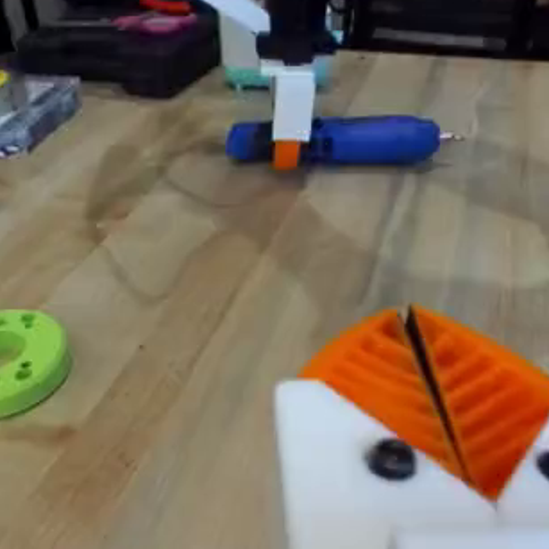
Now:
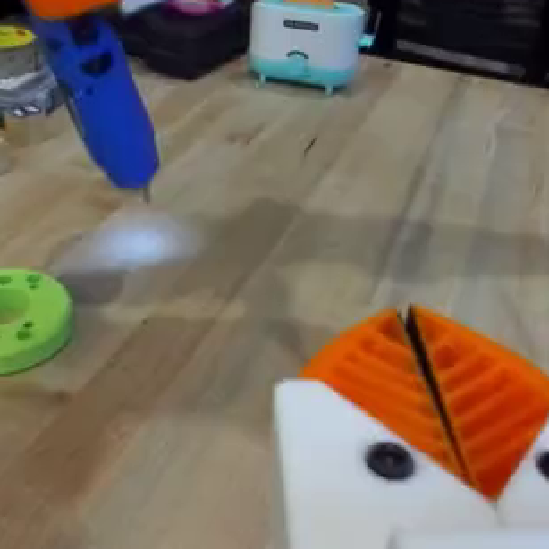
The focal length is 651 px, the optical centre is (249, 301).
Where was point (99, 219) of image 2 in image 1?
[88, 250]
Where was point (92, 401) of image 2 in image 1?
[96, 432]
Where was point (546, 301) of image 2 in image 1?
[542, 278]
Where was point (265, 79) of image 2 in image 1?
[241, 88]
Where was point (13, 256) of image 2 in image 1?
[7, 297]
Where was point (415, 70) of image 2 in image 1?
[389, 60]
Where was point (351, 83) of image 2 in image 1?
[327, 80]
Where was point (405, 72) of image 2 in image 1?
[379, 63]
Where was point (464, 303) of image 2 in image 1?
[457, 288]
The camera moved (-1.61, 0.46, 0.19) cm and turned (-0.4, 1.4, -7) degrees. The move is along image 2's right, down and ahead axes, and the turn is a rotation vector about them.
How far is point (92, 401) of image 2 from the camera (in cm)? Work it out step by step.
In image 1: (96, 432)
Lens distortion: small
With the camera's turn undone = (96, 432) rotated by (0.4, -1.4, 7) degrees = (65, 407)
Disparity in x = 65 - 92 = -27 px
Pixels from centre = 65 - 249 = -184 px
Depth = (focal length · move right - pixels from centre · move ahead) / disparity = (651 · (-1.61) - (-184) · 0.19) / (-27) = (-1048.11 - (-34.96)) / (-27) = -1013.15 / (-27) = 37.5 cm
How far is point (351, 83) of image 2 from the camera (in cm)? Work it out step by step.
In image 1: (327, 80)
Lens distortion: small
With the camera's turn undone = (327, 80) rotated by (0.4, -1.4, 7) degrees = (338, 86)
Disparity in x = 338 - 351 = -13 px
Pixels from centre = 338 - 249 = 89 px
Depth = (focal length · move right - pixels from centre · move ahead) / disparity = (651 · (-1.61) - 89 · 0.19) / (-13) = (-1048.11 - 16.91) / (-13) = -1065.02 / (-13) = 81.9 cm
